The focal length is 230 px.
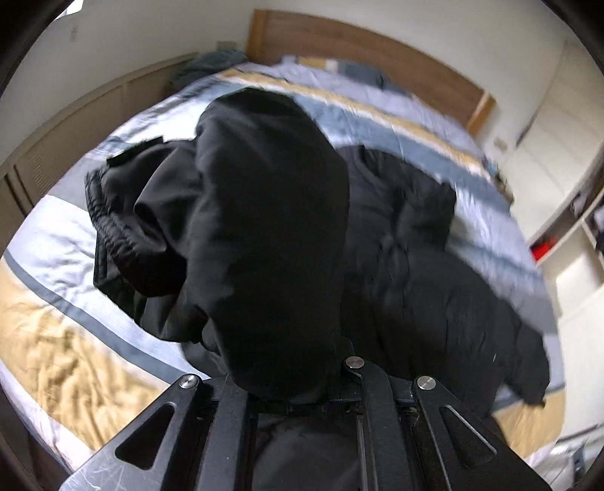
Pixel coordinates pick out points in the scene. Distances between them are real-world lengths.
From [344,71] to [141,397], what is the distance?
1688 mm

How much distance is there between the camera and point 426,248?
0.391 meters

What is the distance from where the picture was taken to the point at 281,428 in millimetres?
185

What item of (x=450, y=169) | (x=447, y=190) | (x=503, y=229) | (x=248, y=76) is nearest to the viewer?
(x=447, y=190)

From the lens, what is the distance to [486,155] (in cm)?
141.7

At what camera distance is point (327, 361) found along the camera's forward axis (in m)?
0.071

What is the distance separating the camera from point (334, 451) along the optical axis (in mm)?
167

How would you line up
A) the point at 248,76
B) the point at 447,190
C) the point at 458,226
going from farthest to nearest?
the point at 248,76, the point at 458,226, the point at 447,190

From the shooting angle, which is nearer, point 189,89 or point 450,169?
point 189,89

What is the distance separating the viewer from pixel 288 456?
0.161 metres

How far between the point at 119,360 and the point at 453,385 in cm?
45.1

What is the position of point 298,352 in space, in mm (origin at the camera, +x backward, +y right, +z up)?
(-65, -3, -28)

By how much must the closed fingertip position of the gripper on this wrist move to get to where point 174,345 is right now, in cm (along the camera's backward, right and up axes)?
(-10.7, -16.2, -7.4)

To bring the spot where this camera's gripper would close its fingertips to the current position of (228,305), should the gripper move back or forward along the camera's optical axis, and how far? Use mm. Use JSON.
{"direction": "back", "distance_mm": 76}

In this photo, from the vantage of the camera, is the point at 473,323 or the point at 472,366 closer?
the point at 472,366

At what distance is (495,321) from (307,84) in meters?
1.320

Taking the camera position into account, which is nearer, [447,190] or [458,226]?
[447,190]

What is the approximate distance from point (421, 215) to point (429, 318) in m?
0.196

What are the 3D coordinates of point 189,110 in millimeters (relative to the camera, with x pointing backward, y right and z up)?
(-589, -391, 489)

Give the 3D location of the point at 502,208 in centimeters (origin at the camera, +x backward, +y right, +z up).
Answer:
(-79.4, 92.8, 23.1)

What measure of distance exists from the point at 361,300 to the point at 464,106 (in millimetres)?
1815

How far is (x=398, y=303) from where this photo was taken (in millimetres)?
332

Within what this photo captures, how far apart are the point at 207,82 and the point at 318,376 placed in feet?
3.856

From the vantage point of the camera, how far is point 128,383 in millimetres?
189

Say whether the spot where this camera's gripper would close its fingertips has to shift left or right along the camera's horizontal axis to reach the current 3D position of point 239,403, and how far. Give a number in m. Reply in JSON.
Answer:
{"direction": "left", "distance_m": 0.020}

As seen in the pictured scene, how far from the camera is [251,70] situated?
99.6 cm

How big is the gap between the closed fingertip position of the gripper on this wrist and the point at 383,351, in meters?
0.205
